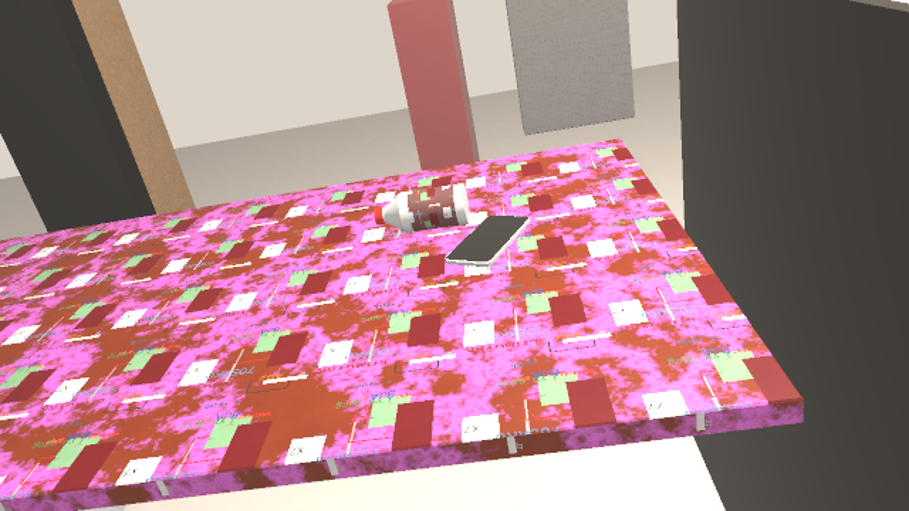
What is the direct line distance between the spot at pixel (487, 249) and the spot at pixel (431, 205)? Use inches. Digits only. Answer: 5.5
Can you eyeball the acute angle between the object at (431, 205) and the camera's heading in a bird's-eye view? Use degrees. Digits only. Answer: 81
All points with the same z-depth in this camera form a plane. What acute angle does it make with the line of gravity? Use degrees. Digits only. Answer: 25
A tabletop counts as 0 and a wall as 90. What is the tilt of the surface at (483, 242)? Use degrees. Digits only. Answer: 0
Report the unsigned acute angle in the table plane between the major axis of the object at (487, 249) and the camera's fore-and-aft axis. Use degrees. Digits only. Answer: 33
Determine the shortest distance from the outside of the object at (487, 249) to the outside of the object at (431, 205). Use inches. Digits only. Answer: 0.8
